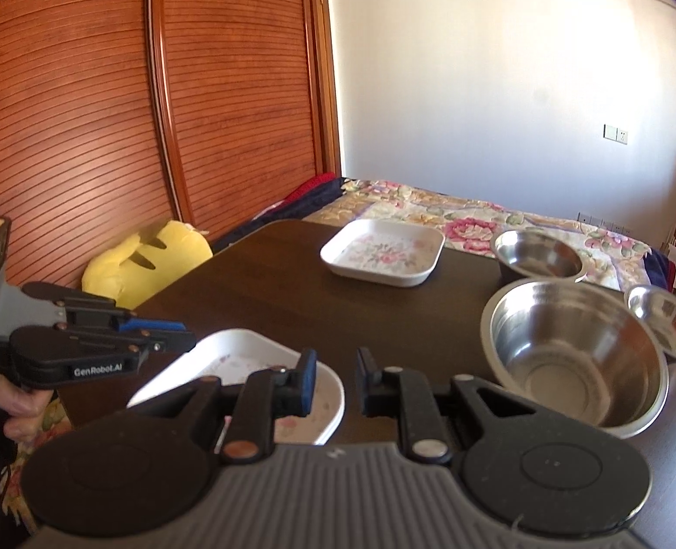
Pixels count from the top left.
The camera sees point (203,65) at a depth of 74.4 cm.
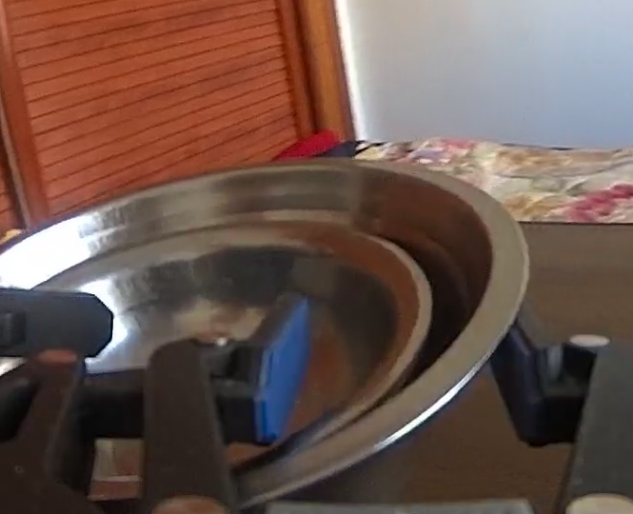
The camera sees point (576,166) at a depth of 136.3 cm.
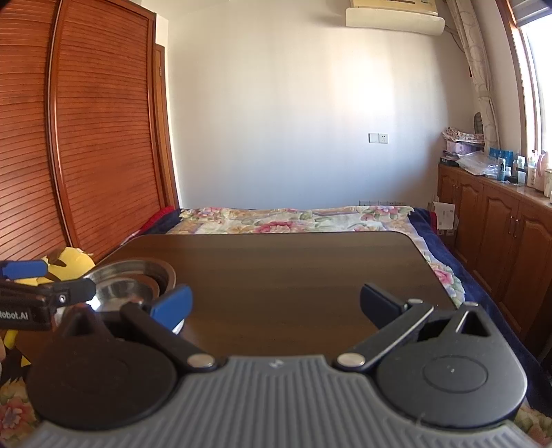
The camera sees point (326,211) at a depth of 150.0 cm.
